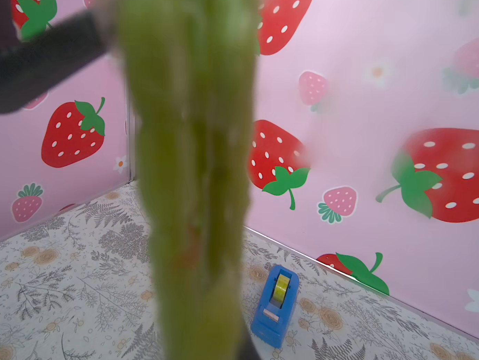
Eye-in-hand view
<question>The tape dispenser width? (Unit: mm)</question>
<answer>About 57 mm</answer>
<question>depth from camera for the tape dispenser
(Unit: mm)</question>
<answer>About 394 mm</answer>
